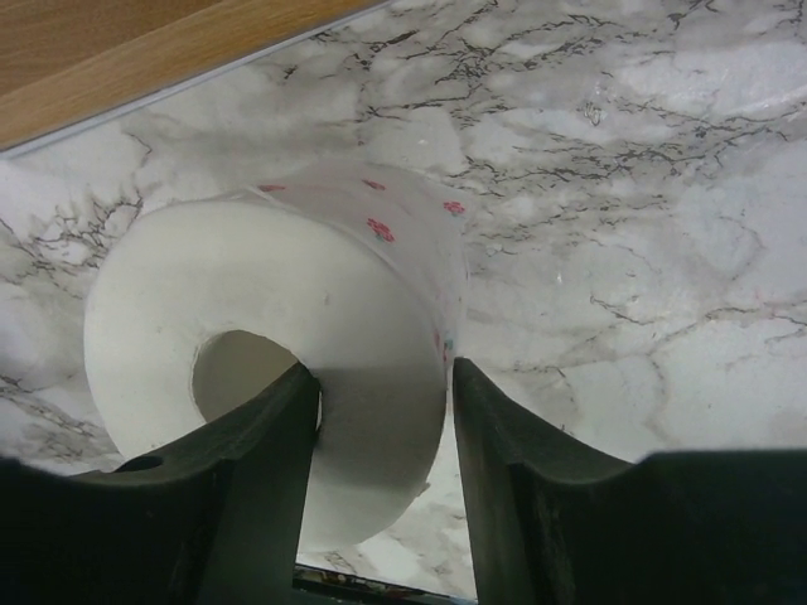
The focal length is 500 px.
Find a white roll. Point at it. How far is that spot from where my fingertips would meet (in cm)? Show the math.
Where the fingertips would meet: at (386, 370), depth ≈ 14.9 cm
White roll: at (329, 265), depth ≈ 11.9 cm
Forward = object depth - fingertip depth = 11.9 - 14.9 = -3.0 cm
Right of the fingertips ≈ -1.2 cm
Down from the fingertips ≈ -2.9 cm
Straight-line distance = sqrt(forward^2 + right^2 + down^2) = sqrt((-3.0)^2 + (-1.2)^2 + (-2.9)^2) = 4.3 cm
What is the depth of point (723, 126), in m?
0.193
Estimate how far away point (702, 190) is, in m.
0.202
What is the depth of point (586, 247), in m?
0.218
